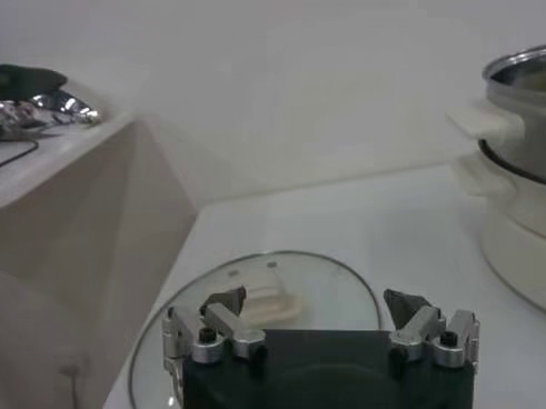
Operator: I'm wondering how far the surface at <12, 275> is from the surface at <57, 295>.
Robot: around 4.0in
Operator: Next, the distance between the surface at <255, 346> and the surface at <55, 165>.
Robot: around 17.2in
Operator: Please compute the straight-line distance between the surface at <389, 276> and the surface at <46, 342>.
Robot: around 37.5in
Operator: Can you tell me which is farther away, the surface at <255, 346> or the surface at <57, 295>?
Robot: the surface at <57, 295>
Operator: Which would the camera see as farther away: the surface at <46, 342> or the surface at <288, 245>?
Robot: the surface at <46, 342>
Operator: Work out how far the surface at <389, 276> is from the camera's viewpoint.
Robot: around 17.5in
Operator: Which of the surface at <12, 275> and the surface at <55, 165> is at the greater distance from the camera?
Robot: the surface at <12, 275>
